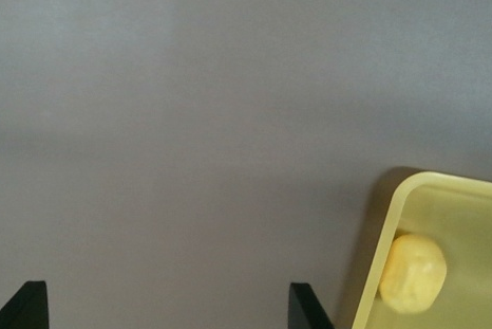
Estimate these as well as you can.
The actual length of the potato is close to 3.5 inches.
